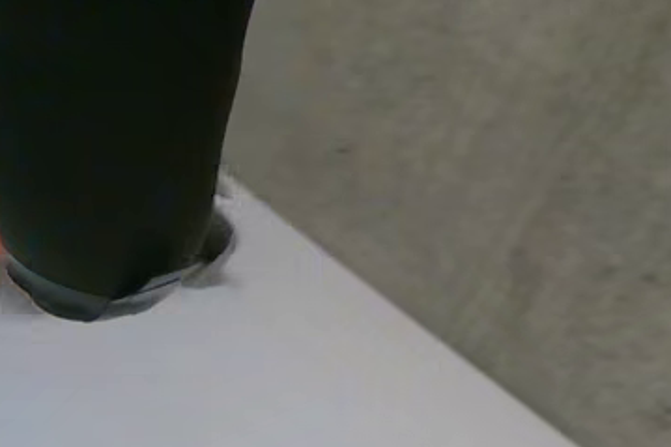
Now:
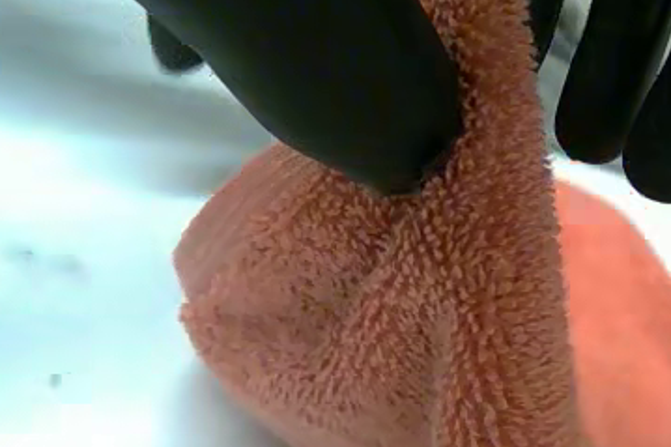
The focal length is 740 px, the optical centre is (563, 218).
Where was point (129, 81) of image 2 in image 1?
out of view
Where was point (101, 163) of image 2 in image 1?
out of view
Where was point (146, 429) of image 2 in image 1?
out of view
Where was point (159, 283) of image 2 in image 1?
out of view
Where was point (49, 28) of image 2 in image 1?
out of view
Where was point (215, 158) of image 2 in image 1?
out of view
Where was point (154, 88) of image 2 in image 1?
out of view
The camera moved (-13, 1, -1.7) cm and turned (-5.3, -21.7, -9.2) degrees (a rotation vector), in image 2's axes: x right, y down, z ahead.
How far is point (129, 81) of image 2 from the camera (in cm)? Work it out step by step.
Match in image 1: out of view, so can't triangulate
Depth by eye ≈ 36.3 cm
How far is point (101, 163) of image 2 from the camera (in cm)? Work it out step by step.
Match in image 1: out of view, so can't triangulate
Depth by eye ≈ 31.1 cm
